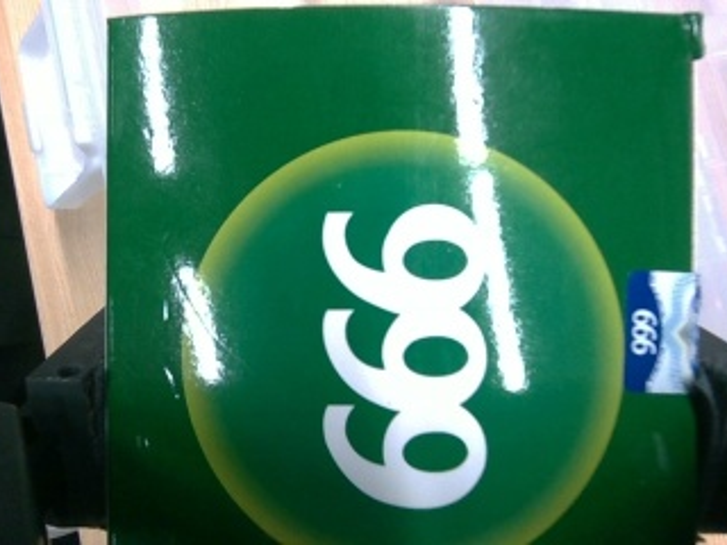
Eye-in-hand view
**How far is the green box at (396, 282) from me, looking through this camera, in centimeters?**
approximately 6.4 centimeters

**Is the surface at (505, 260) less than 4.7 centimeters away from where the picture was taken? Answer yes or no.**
no

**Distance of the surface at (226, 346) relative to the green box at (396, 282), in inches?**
approximately 0.9 inches

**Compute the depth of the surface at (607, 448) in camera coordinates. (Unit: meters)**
approximately 0.068 meters

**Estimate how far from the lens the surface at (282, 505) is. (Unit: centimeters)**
approximately 6.4 centimeters

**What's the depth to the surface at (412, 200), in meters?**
approximately 0.063 meters

